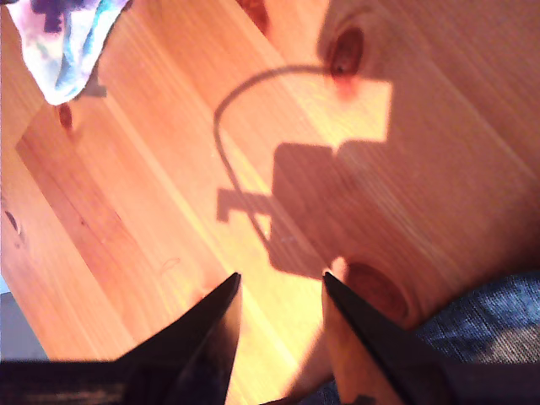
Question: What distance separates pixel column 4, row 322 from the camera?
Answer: It's 31.1 cm away.

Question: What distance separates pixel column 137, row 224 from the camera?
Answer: The depth is 23.8 cm.

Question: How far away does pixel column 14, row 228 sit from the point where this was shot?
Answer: 28.8 cm.

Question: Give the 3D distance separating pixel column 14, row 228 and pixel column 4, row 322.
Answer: About 8.5 cm, straight-line.

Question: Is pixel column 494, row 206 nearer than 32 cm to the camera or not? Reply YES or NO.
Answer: YES

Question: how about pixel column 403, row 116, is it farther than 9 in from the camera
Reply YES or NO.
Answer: NO

